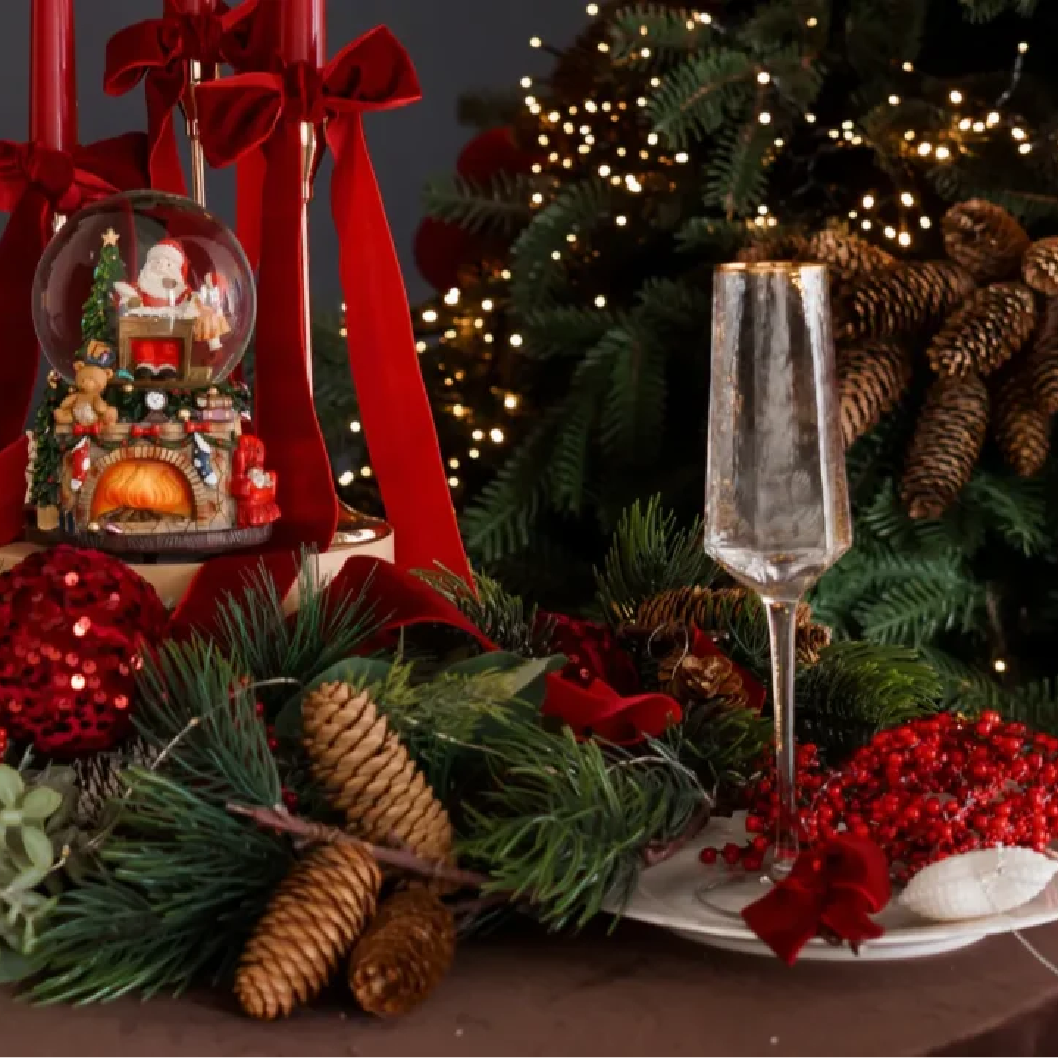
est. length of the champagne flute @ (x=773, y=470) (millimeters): 232
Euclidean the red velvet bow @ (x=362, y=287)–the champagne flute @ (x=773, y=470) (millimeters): 369
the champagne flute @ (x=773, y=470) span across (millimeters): 51
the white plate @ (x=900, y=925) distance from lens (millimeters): 1007
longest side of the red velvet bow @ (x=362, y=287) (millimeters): 249
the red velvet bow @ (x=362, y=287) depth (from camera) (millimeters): 1355
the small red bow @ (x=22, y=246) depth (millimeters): 1374
